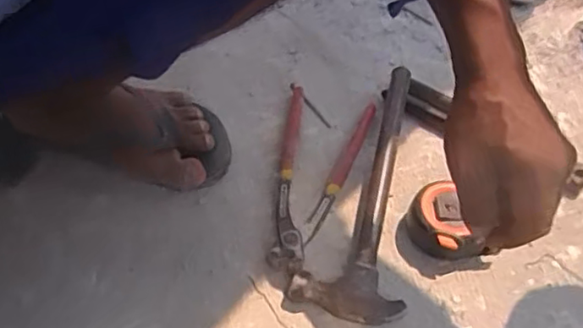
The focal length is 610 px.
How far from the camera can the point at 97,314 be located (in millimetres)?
513

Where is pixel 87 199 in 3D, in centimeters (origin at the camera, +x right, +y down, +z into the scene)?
(-19.5, 3.4, 57.2)

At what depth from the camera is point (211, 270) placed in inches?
21.34

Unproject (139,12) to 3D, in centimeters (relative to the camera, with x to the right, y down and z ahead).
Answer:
(-10.6, -10.6, 41.5)

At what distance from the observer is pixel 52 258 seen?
0.54 meters

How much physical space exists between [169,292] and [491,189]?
28.5 cm

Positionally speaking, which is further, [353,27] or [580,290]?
[353,27]

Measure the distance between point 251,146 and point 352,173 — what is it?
107 millimetres

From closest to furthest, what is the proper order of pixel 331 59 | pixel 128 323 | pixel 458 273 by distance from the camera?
pixel 128 323
pixel 458 273
pixel 331 59

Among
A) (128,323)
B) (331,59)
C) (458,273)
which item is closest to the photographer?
(128,323)

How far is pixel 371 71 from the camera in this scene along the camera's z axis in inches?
27.56

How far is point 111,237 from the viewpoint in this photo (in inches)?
21.79

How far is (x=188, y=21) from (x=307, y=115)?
0.27m

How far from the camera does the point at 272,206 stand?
58.9cm

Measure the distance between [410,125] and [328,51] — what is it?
0.473 ft

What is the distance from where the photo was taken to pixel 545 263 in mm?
573

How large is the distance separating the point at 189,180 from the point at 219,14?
0.687 ft

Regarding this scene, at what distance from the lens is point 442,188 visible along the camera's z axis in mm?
564

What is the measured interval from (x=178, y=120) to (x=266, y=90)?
0.12 meters

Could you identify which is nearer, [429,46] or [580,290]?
[580,290]

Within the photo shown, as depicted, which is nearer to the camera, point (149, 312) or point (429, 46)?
point (149, 312)

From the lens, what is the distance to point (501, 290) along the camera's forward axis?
555 mm

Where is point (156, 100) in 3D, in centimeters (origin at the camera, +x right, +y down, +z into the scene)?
(-13.7, -6.5, 61.0)
